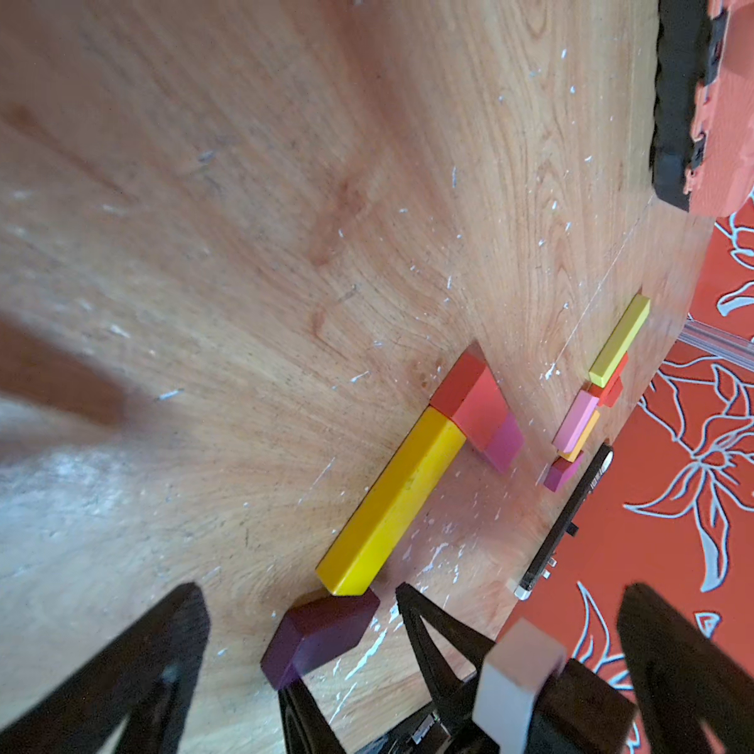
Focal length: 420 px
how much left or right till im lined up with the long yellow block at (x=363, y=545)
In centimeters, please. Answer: Lining my fingers up with the long yellow block at (x=363, y=545) takes a sideways move of 2 cm left.
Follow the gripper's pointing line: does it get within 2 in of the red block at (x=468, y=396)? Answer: yep
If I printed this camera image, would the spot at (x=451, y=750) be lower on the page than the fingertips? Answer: Yep.
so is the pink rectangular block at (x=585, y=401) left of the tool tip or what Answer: nope
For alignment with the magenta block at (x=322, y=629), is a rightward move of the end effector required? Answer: nope
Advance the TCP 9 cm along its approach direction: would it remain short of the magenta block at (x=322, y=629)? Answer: nope
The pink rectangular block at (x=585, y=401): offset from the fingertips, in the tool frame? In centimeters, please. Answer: In the gripper's own frame, the offset from the fingertips to the pink rectangular block at (x=585, y=401) is 17 cm right, 13 cm down and 29 cm forward.
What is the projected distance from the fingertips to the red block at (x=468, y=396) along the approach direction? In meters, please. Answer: Along the tool axis, the red block at (x=468, y=396) sits beyond the tool tip by 0.11 m.
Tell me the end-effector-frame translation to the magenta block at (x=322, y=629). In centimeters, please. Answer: Measured from the fingertips in the gripper's frame, the magenta block at (x=322, y=629) lies 4 cm left, 10 cm down and 6 cm forward.
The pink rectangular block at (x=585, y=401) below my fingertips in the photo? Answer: Nope.
